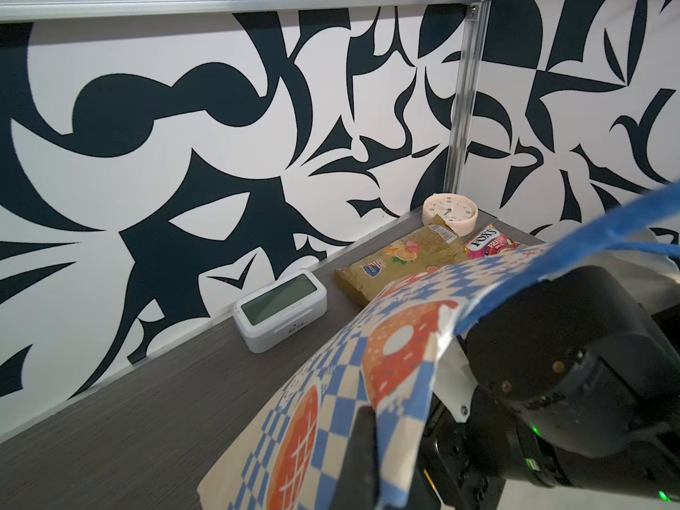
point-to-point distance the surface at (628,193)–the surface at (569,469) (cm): 66
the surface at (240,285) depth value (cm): 60
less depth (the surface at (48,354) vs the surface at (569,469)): surface at (569,469)
